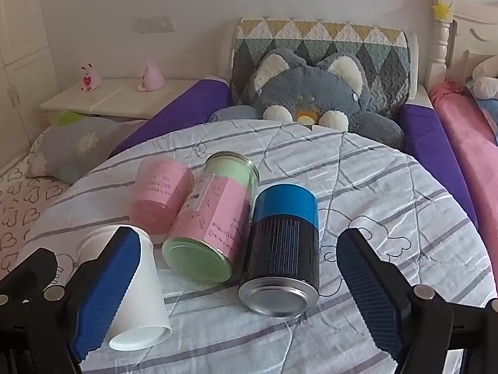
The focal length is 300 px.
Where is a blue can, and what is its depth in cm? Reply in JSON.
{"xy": [279, 285], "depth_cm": 20.2}
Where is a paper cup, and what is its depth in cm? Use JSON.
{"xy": [140, 324], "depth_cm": 17.9}
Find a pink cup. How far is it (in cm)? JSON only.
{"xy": [164, 181], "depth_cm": 31.3}
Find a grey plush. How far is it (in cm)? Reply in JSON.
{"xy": [300, 88], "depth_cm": 91.6}
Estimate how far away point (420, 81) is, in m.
1.03
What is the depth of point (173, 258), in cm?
25.2
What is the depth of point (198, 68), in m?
1.40
